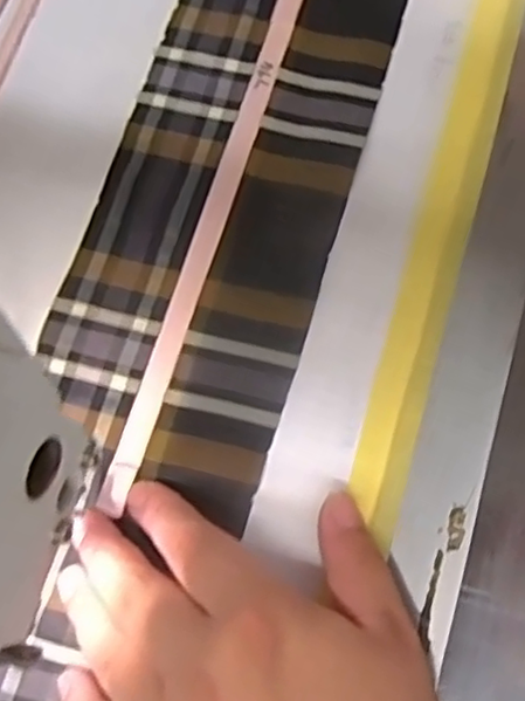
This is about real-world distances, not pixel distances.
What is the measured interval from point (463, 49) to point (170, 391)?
21.9 centimetres

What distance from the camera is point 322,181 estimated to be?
34.4cm

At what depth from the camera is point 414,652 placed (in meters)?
0.256

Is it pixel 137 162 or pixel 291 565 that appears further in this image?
pixel 137 162

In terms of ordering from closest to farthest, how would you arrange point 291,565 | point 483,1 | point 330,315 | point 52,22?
1. point 291,565
2. point 330,315
3. point 483,1
4. point 52,22

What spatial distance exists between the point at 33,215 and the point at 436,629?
26.0cm

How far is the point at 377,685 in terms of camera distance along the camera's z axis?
0.251 m

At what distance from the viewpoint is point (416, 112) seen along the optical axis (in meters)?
0.345

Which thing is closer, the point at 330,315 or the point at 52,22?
the point at 330,315

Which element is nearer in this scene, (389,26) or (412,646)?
(412,646)

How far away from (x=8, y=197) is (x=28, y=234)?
0.076 ft

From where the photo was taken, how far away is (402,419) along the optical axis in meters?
0.305

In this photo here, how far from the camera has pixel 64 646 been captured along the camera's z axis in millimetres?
307

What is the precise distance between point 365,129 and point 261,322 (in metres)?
0.107

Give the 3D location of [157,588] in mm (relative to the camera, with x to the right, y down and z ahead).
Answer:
(-37, 88, 275)

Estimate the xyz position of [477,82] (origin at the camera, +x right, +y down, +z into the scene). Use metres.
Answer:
(0.106, -0.131, 0.347)

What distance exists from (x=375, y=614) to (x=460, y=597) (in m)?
0.045

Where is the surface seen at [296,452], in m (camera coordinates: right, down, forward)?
(0.016, 0.044, 0.311)

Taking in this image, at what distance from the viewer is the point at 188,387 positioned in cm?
32.9

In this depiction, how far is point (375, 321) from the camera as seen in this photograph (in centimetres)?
32.3

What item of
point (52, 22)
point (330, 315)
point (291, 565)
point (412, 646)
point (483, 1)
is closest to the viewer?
point (412, 646)

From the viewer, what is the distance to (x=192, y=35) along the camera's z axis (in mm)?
378

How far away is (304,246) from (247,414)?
0.270ft
